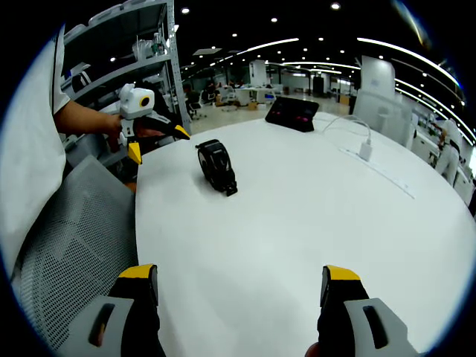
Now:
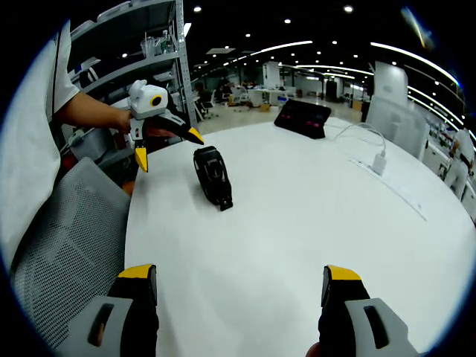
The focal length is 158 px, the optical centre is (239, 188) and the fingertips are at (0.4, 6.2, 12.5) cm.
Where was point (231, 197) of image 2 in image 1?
[235, 183]
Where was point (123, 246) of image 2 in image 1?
[132, 242]
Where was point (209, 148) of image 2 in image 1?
[212, 141]
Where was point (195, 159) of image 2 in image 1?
[201, 151]
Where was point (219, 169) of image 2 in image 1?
[224, 158]
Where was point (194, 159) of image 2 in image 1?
[199, 151]
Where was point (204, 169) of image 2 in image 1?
[210, 159]
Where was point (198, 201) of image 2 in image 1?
[203, 191]
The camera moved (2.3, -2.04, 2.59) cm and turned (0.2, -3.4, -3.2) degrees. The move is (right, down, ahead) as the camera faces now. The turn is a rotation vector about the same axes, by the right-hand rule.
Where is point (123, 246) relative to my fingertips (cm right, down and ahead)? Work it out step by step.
In image 1: (132, 242)
Lens distortion: too large to triangulate
Depth ≈ 23.3 cm
Right of the camera ≈ -22.7 cm
Down from the camera ≈ 11.3 cm
Offset = (right, down, depth) - fingertips = (-22.7, 11.3, 23.3) - (0.4, 6.2, 12.5) = (-23.1, 5.1, 10.8) cm
Is that point where the fingertips would close? no
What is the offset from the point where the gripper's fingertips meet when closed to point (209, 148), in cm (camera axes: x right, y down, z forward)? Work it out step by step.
In image 1: (212, 141)
Lens distortion: small
Corrected for the turn = (212, 141) rotated by (-0.2, 3.4, 3.2) degrees = (224, 141)
Shift in x = 224 - 209 = 15 px
Pixels from centre = 224 - 239 = -15 px
Depth = (focal length · move right - pixels from centre · move ahead) / shift = (158 · 2.3 - (-15) · 2.59) / 15 = (363.4 - (-38.85)) / 15 = 402.25 / 15 = 26.8 cm
Right of the camera ≈ -5.3 cm
Down from the camera ≈ -7.1 cm
Offset = (right, down, depth) - fingertips = (-5.3, -7.1, 26.8) - (0.4, 6.2, 12.5) = (-5.7, -13.3, 14.3) cm
Is that point where the fingertips would close? no
